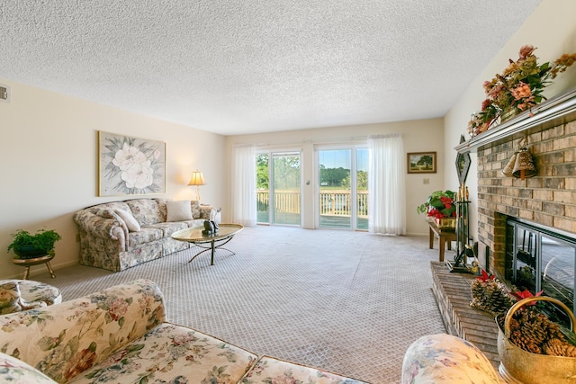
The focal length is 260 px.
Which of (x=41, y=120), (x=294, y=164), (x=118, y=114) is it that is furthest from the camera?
(x=294, y=164)

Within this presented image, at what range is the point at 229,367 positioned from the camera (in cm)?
101

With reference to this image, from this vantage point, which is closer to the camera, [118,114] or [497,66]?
[497,66]

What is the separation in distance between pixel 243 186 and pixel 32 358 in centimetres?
553

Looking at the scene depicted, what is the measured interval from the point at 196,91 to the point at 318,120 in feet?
8.12

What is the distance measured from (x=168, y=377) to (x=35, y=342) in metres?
0.50

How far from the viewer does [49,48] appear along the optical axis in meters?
2.21

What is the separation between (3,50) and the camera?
7.38 feet

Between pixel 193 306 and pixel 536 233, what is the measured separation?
103 inches

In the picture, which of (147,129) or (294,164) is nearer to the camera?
(147,129)

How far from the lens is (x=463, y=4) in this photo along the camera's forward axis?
1.75 metres

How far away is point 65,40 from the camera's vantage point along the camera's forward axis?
2092 millimetres

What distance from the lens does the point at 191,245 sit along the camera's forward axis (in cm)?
446

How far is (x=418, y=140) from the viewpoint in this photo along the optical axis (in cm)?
508

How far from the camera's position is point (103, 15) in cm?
179

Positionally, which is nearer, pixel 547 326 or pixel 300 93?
pixel 547 326

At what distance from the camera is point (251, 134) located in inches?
251

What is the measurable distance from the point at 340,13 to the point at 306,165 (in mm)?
4154

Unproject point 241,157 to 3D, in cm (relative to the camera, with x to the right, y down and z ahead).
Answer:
(-115, -85, 639)

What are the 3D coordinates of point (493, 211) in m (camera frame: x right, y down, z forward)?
(1.69, 0.16, 2.13)

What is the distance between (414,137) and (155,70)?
4.57 metres

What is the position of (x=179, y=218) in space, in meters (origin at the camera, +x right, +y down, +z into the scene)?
(-1.91, 0.48, 4.54)

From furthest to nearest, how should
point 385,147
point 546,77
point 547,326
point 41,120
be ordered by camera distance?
point 385,147 > point 41,120 > point 546,77 > point 547,326
